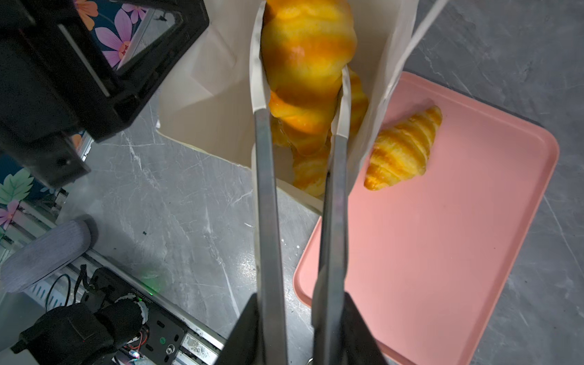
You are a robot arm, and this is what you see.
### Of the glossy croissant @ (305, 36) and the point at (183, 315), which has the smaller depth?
the glossy croissant @ (305, 36)

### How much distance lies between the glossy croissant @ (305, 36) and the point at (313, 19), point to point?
10 mm

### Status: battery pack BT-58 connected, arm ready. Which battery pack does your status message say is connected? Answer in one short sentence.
Battery pack BT-58 is connected.

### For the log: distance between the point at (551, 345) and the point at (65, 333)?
636 mm

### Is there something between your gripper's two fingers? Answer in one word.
Yes

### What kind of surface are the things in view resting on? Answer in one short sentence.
They are on a grey surface with a marble-like pattern.

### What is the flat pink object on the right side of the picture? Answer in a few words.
A pink tray

